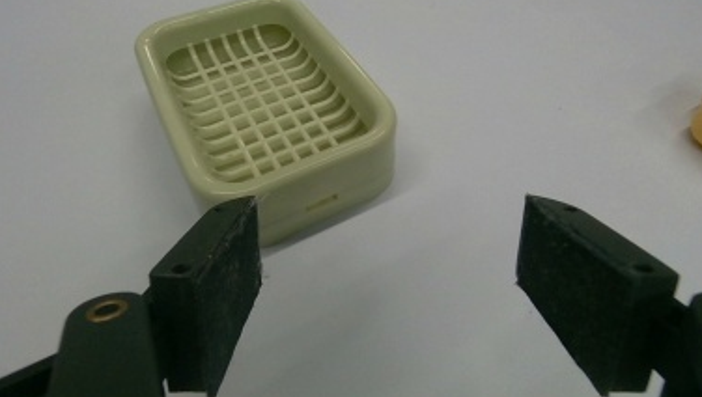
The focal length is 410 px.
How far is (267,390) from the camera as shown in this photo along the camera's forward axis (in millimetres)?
130

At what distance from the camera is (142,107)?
20.6 cm

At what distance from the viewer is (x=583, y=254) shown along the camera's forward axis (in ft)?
0.256

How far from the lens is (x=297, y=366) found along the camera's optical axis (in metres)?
0.135

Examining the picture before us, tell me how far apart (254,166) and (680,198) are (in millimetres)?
185

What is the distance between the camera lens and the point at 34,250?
6.19 inches

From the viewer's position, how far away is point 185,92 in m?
0.188

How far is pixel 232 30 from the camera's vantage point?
0.208m

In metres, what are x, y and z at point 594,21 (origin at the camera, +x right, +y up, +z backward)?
(0.156, 0.114, -0.259)

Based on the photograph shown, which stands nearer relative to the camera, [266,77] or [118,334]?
[118,334]

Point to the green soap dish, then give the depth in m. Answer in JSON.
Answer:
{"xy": [269, 107], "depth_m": 0.183}

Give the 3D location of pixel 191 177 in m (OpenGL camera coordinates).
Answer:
(-0.056, 0.007, -0.141)

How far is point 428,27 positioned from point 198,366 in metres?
0.240

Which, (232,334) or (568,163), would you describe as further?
(568,163)

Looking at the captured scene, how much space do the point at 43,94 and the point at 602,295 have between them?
0.259 meters

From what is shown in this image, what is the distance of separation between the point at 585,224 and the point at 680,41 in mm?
246

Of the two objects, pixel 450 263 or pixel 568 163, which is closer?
pixel 450 263

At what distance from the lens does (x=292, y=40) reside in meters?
0.210
